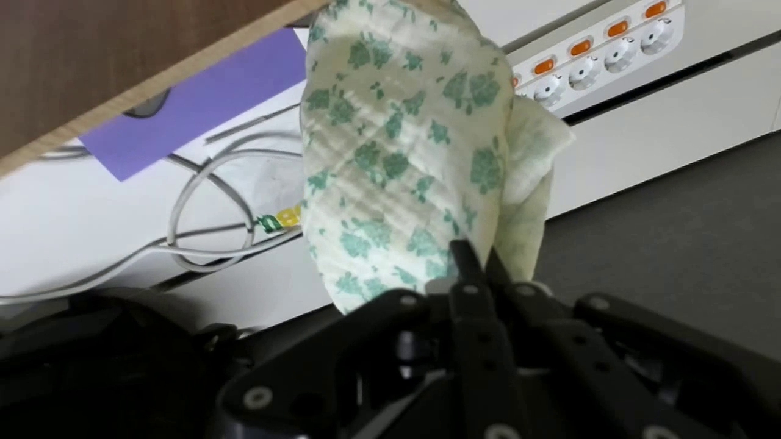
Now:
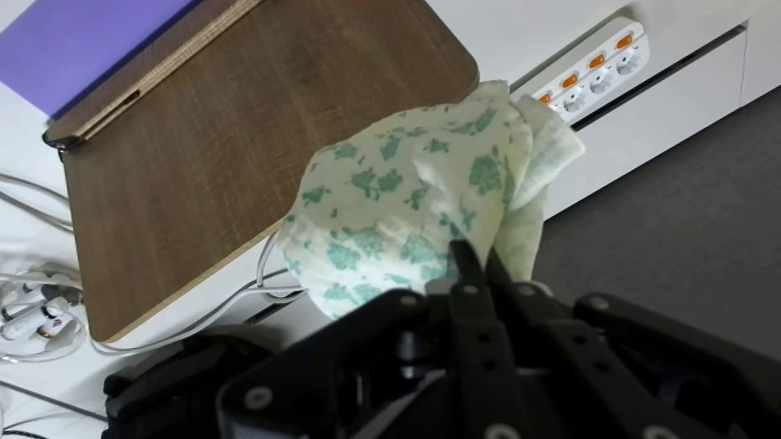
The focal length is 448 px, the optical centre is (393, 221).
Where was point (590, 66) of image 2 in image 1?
[609, 33]
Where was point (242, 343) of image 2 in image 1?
[144, 312]
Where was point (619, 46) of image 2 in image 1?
[648, 14]
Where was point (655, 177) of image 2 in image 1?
[661, 196]
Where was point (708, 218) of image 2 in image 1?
[717, 252]
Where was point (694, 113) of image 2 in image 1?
[718, 128]
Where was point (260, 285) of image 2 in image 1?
[171, 244]
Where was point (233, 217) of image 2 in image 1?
[47, 97]
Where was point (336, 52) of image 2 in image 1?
out of view
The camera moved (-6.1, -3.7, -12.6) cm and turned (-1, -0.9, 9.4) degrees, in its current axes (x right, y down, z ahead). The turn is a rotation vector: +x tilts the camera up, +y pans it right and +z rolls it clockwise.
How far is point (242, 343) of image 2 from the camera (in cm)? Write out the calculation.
In image 1: (144, 312)
Lens distortion: small
Without the rotation = (144, 312) rotated by (1, 0.9, -9.4) degrees = (171, 342)
Parallax in x = 171 - 242 = -71 px
Pixels from centre = 171 - 393 = -222 px
Depth = (focal length * move right - pixels from centre * move ahead) / parallax = (448 * (-6.1) - (-222) * (-12.6)) / (-71) = (-2732.8 - 2797.2) / (-71) = -5530 / (-71) = 77.9 cm
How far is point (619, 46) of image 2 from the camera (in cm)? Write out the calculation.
In image 1: (648, 14)
Lens distortion: small
Without the rotation = (648, 14) rotated by (1, 0.9, -9.4) degrees = (621, -38)
Parallax in y = -38 - 46 = -84 px
Pixels from centre = -38 - 221 = -259 px
Depth = (focal length * move down - pixels from centre * move ahead) / parallax = (448 * (-3.7) - (-259) * (-12.6)) / (-84) = (-1657.6 - 3263.4) / (-84) = -4921 / (-84) = 58.6 cm
